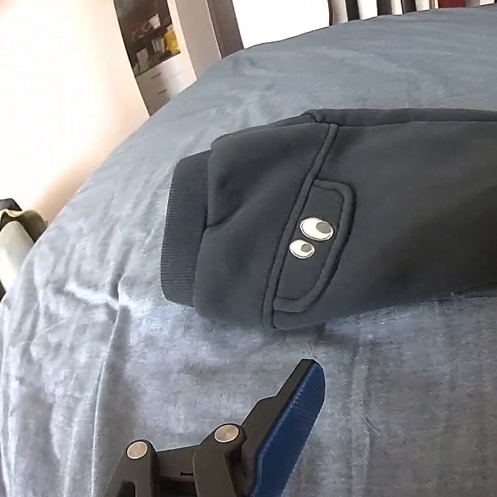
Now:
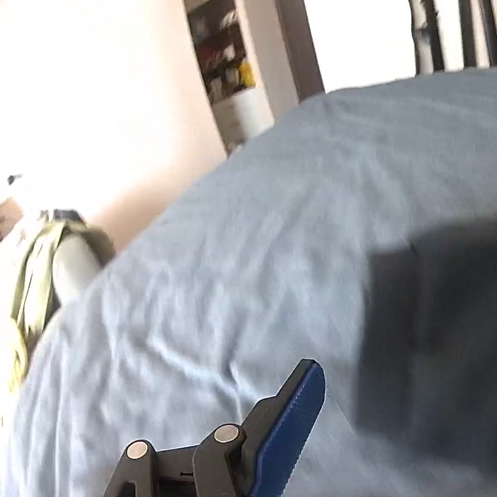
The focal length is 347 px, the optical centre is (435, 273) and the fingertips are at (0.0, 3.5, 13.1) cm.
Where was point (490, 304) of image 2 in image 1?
[266, 189]
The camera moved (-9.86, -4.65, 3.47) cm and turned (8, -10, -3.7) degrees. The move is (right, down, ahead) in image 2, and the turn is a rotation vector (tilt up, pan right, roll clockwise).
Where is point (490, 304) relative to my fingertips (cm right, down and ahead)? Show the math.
In image 1: (266, 189)
Lens distortion: too large to triangulate
Depth ≈ 19.0 cm
Right of the camera = (x − centre x) × depth ÷ focal length = (490 − 435) × 19.0 ÷ 347 = 3.0 cm
Down from the camera = (y − centre y) × depth ÷ focal length = (304 − 273) × 19.0 ÷ 347 = 1.7 cm
From the fingertips = (right, down, depth) − fingertips = (3.0, 1.7, 19.0) − (0.0, 3.5, 13.1) = (3.0, -1.8, 5.9) cm
Between the fingers? no
